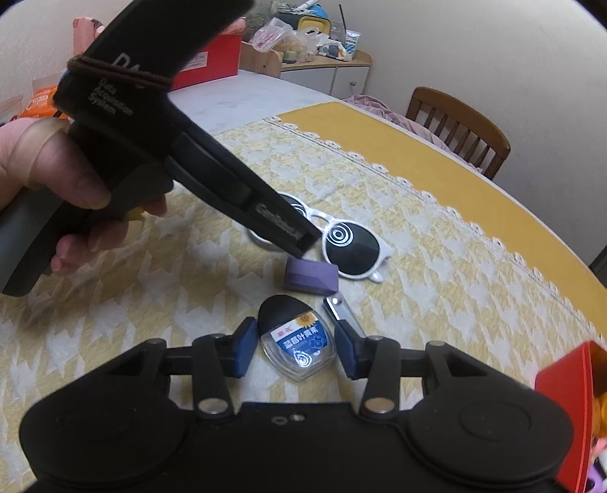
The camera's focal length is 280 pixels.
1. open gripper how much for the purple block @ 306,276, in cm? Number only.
2.2
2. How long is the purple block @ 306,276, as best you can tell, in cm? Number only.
3.7
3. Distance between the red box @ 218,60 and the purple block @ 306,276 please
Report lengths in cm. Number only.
56.0
